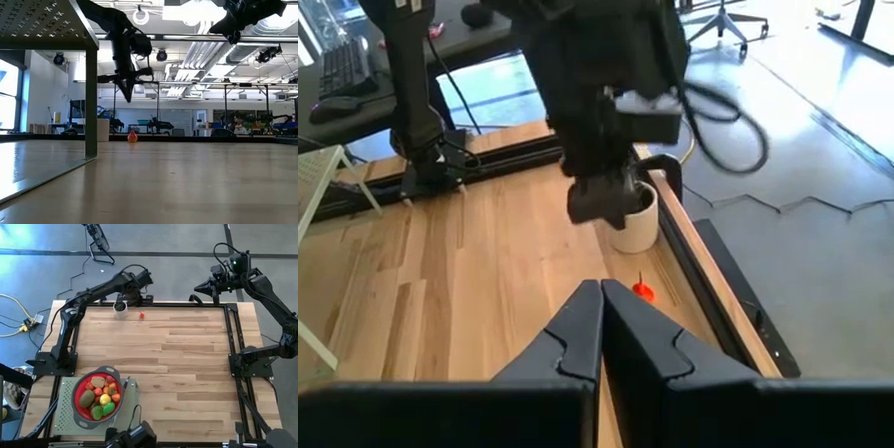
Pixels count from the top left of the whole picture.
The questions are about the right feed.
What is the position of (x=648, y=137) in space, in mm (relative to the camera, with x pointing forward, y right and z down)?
(363, 46, -77)

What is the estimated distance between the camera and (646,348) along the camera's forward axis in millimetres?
68

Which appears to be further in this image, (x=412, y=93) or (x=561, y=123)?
(x=412, y=93)

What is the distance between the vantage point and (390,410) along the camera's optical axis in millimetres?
32

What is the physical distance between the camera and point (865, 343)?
1.344 m

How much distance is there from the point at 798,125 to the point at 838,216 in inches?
29.32

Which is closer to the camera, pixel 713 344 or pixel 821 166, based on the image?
pixel 713 344

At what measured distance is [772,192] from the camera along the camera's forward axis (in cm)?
192.5

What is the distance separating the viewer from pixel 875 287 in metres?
1.491

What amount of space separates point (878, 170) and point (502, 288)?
2013 millimetres

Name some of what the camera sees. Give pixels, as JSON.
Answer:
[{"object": "single small orange-red fruit", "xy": [642, 290]}]

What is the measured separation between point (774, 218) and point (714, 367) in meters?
1.892

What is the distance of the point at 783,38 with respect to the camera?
315.0 cm

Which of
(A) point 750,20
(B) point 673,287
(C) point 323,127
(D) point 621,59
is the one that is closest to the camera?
(D) point 621,59

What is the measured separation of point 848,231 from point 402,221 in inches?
66.55

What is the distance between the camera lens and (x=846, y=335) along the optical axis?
4.505 ft

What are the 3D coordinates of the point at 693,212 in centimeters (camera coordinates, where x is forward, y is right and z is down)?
(189.7, 44.6, -5.4)

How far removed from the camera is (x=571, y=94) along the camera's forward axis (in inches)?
12.64
